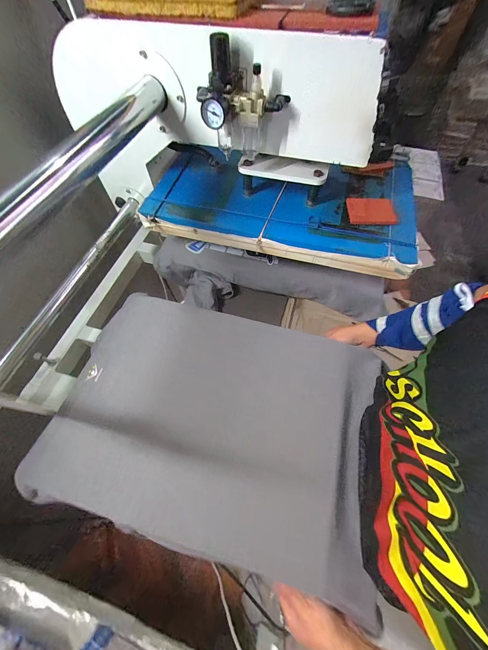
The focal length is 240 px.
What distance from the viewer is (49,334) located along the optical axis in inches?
23.68

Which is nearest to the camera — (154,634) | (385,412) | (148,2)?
(385,412)

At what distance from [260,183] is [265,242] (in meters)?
0.14

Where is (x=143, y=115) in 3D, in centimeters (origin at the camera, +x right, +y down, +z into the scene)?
(-19.6, -40.8, 46.9)

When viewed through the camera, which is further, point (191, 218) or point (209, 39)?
point (191, 218)

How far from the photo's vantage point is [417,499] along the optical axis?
225mm

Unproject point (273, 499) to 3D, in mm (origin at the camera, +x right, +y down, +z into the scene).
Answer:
(48, 284, 393)

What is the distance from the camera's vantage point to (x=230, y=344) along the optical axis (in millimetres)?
508

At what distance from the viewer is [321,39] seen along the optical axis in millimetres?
347

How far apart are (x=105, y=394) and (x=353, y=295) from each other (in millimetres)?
600

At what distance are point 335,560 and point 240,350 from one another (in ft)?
1.17

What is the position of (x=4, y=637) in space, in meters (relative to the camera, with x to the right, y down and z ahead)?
(-0.340, 0.445, 0.343)

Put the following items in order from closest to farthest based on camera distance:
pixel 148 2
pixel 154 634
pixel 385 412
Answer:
pixel 385 412
pixel 148 2
pixel 154 634

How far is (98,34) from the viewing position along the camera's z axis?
1.356 ft

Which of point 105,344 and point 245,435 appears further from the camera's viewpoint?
point 105,344

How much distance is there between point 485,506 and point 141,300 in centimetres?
61.7

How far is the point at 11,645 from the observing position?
0.34 m

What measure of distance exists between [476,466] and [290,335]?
1.161 ft

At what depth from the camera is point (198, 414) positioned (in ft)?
1.50

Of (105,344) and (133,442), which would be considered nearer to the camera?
(133,442)

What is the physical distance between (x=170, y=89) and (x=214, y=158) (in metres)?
0.17

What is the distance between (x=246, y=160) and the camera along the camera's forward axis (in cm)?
51.3

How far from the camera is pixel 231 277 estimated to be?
66.1 cm
